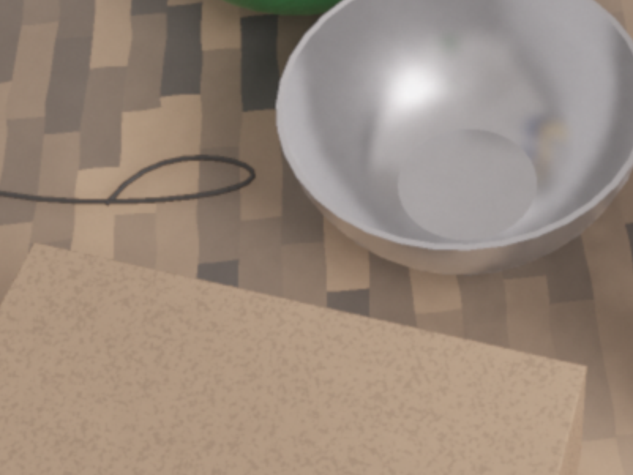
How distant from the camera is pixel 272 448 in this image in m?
0.555

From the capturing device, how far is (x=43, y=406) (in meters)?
0.579

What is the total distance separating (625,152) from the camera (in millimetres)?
661

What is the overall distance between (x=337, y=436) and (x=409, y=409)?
0.101ft

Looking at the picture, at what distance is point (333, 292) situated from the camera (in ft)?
2.273

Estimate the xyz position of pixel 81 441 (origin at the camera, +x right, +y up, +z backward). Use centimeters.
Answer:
(-9.4, -8.1, -56.8)

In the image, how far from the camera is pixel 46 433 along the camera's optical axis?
1.875ft

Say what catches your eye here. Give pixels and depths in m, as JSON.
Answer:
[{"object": "bowl", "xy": [464, 115], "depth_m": 0.739}]

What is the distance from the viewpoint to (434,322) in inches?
26.61

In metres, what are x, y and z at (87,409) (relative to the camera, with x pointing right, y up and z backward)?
(-0.092, -0.069, -0.575)

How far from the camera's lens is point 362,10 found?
2.335 feet

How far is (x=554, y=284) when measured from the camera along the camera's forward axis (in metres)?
0.679
